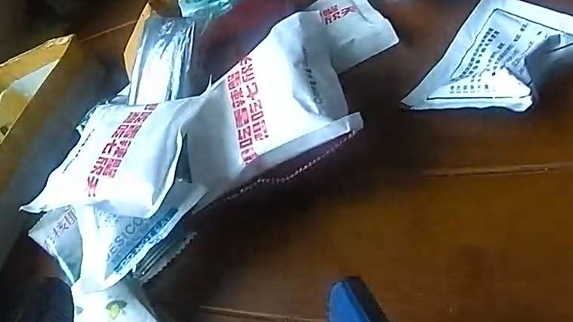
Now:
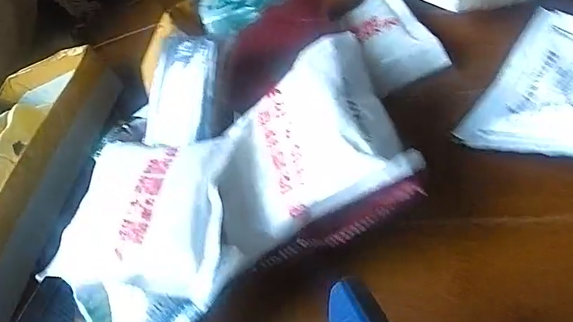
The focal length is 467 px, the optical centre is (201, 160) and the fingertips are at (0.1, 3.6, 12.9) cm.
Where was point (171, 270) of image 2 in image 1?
[138, 197]
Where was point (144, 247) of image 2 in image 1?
[115, 179]
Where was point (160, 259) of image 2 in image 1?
[128, 189]
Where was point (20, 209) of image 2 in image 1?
[3, 187]
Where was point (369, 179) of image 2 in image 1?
[315, 134]
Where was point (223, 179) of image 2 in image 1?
[192, 127]
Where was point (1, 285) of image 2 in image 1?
out of view
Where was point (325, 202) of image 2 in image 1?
[278, 151]
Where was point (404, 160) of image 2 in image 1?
[348, 120]
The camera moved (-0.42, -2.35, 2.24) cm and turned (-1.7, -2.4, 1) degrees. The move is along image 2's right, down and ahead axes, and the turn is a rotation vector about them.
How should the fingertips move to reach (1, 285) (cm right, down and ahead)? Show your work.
Same point in image 1: out of view, so can't triangulate
Depth by eye: about 24.6 cm
Right of the camera: about -11.6 cm
Down from the camera: about 7.2 cm
Offset = (right, down, depth) - fingertips = (-11.6, 7.2, 24.6) - (0.1, 3.6, 12.9) = (-11.7, 3.6, 11.7) cm
Would the fingertips close on that exact spot? no
